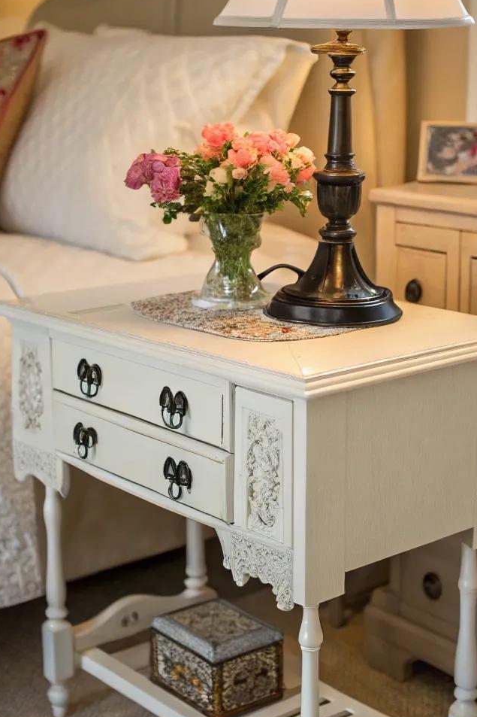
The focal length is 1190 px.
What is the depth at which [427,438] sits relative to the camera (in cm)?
159

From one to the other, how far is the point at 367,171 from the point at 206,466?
1.00 meters

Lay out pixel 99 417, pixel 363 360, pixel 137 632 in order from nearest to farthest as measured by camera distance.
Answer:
1. pixel 363 360
2. pixel 99 417
3. pixel 137 632

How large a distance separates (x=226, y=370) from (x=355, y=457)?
0.20 m

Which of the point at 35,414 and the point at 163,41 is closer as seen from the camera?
the point at 35,414

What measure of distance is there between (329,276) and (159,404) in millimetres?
301

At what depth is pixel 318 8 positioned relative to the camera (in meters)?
1.50

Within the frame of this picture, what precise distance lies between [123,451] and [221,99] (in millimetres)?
879

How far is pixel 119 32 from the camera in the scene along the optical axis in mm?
2813

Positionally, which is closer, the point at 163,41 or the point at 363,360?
the point at 363,360

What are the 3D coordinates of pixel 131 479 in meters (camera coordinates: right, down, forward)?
(-0.16, 0.17, 1.73)

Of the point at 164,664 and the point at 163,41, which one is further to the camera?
the point at 163,41

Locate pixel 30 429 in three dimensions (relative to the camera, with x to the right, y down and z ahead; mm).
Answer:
(-336, 115, 1932)

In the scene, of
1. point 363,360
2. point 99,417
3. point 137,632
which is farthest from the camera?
point 137,632

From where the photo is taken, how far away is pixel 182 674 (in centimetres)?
194

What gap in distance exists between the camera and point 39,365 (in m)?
1.88

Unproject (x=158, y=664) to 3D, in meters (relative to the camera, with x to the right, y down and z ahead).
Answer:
(-0.13, 0.51, 2.00)

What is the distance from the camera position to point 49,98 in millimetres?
2557

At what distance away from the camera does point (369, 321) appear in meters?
1.67

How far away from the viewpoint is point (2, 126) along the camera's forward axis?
2541mm

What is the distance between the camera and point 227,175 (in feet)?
5.55

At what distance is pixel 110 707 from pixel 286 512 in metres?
0.83

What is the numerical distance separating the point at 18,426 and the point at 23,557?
304 mm
